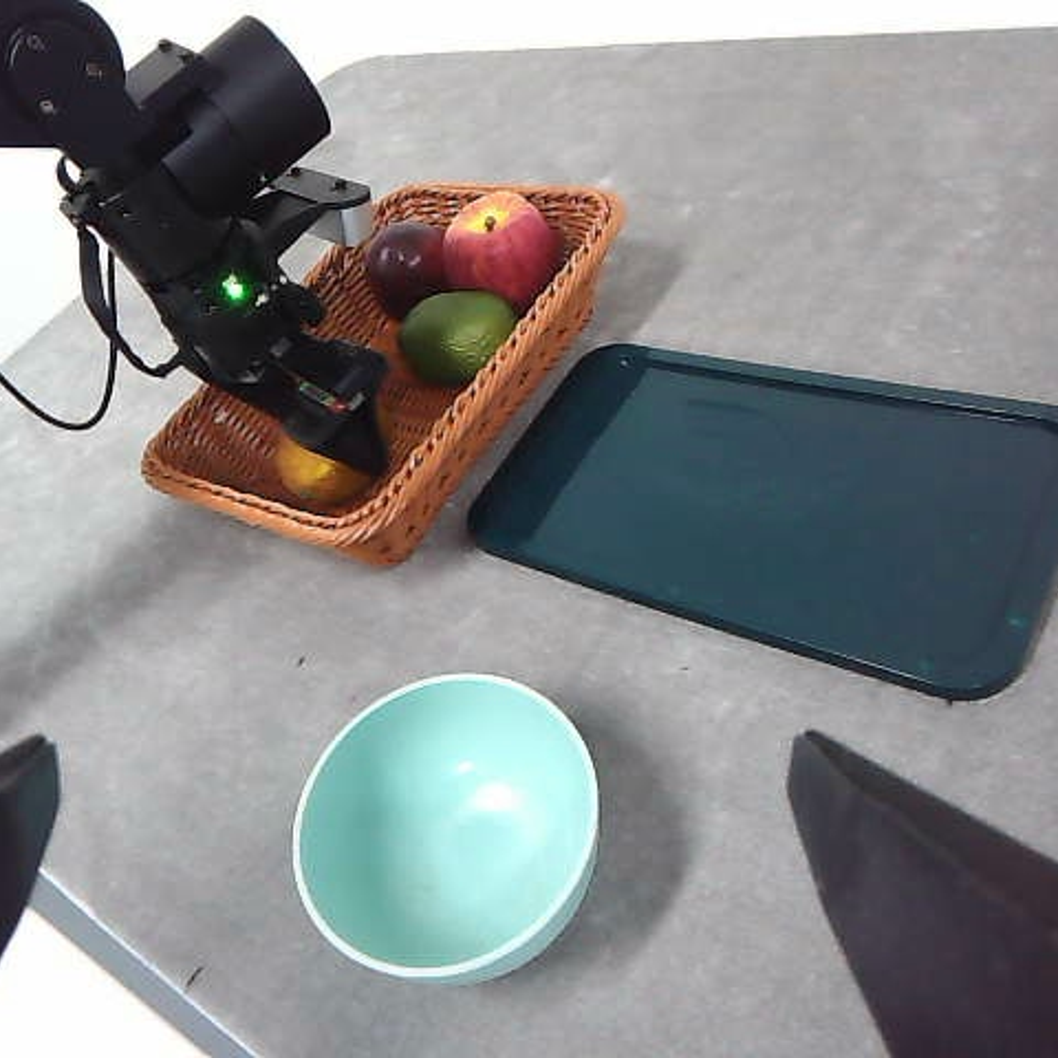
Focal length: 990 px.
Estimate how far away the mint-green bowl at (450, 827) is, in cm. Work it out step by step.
Real span ≈ 12.0 cm
Opposite edges: (445, 675), (445, 981)
Span in pixels = 981 - 675 = 306 px
Distance = focal length · real span / span in pixels = 990 · 12.0 / 306 = 38.8 cm
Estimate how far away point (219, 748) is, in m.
0.500
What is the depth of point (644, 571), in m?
0.477
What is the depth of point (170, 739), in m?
0.515
